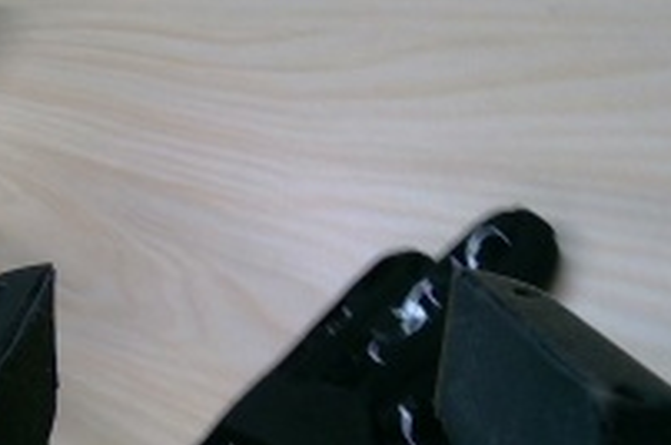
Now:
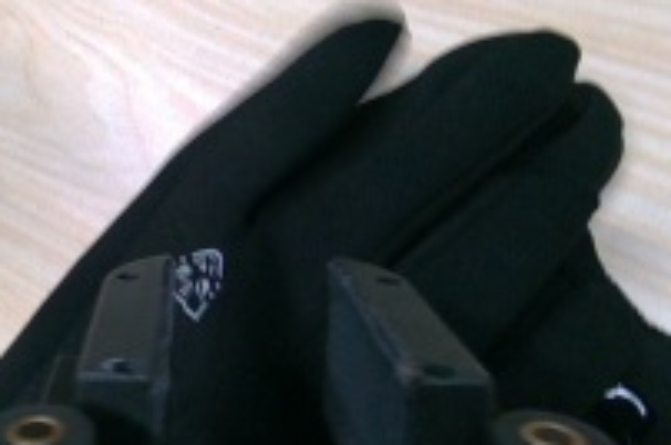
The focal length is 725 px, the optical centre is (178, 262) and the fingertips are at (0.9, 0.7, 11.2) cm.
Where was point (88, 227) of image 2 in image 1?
[169, 393]
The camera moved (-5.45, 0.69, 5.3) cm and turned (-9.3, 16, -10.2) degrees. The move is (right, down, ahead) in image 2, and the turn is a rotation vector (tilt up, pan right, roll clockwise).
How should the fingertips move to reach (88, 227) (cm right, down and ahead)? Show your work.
Same point in image 1: (169, 393)
Lens distortion: small
With the camera's turn undone = (169, 393) rotated by (9.3, -16, 10.2) degrees = (-51, 255)
Parallax in x = -51 - 88 = -139 px
Pixels from centre = -51 - 178 = -229 px
Depth = (focal length · move right - pixels from centre · move ahead) / parallax = (725 · (-5.45) - (-229) · 5.3) / (-139) = (-3951.25 - (-1213.7)) / (-139) = -2737.55 / (-139) = 19.7 cm
Right of the camera = (x - centre x) · depth / focal length = (88 - 178) · 19.7 / 725 = -2.4 cm
Down from the camera = (y - centre y) · depth / focal length = (227 - 262) · 19.7 / 725 = -1.0 cm
From the fingertips = (right, down, depth) - fingertips = (-2.4, -1.0, 19.7) - (0.9, 0.7, 11.2) = (-3.3, -1.7, 8.5) cm
Is that point where the fingertips would close? no
